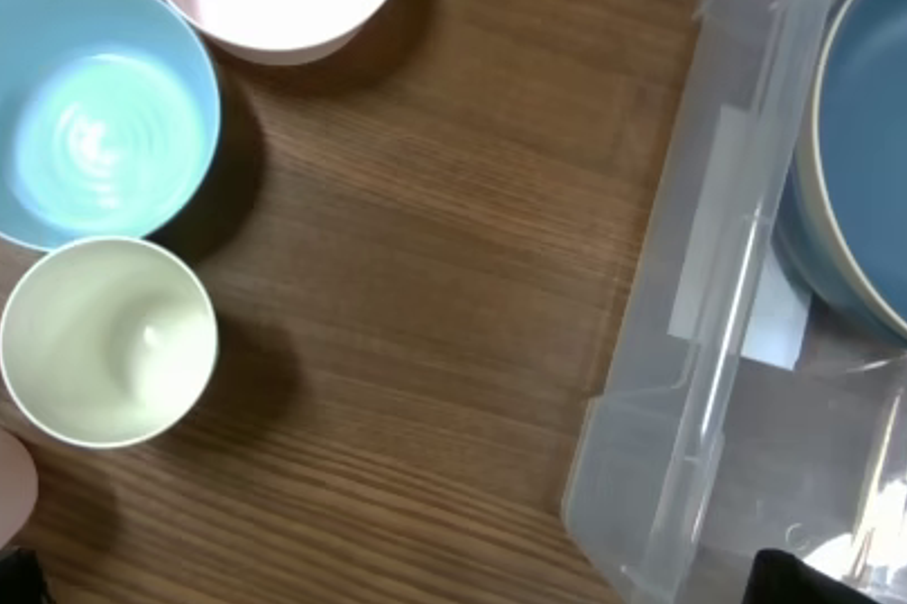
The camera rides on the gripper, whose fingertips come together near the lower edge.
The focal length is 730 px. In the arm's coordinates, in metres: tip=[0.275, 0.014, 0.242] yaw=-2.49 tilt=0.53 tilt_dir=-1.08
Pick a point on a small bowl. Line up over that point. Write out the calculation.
Small bowl: pixel (70, 90)
Spot straight below the gripper: (347, 433)
Offset right in the picture ≈ -0.133 m
Offset up in the picture ≈ 0.162 m
Picture right, in the arm's axes = (cos(yaw), sin(yaw)) = (cos(-2.49), sin(-2.49)) = (-0.795, -0.606)
Picture up, in the arm's axes = (-sin(yaw), cos(yaw)) = (0.606, -0.795)
Move = offset right × picture right + offset up × picture up = -0.133 × (-0.795, -0.606) + 0.162 × (0.606, -0.795) = (0.204, -0.048) m
Goal = tip + move = (0.275, 0.014) + (0.204, -0.048) = (0.479, -0.034) m
Length of the move = √(0.204² + (-0.048)²) = 0.210 m
Lined up before the move (within 0.02 m)? 0.210 ≥ 0.02, so no
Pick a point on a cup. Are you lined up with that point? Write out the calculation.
Cup: pixel (111, 322)
Spot straight below the gripper: (347, 433)
Offset right in the picture ≈ -0.109 m
Offset up in the picture ≈ 0.052 m
Picture right, in the arm's axes = (cos(yaw), sin(yaw)) = (cos(-2.49), sin(-2.49)) = (-0.795, -0.606)
Picture up, in the arm's axes = (-sin(yaw), cos(yaw)) = (0.606, -0.795)
Move = offset right × picture right + offset up × picture up = -0.109 × (-0.795, -0.606) + 0.052 × (0.606, -0.795) = (0.118, 0.025) m
Goal = tip + move = (0.275, 0.014) + (0.118, 0.025) = (0.393, 0.039) m
Length of the move = √(0.118² + 0.025²) = 0.121 m
Lined up (within 0.02 m)? 0.121 ≥ 0.02, so no
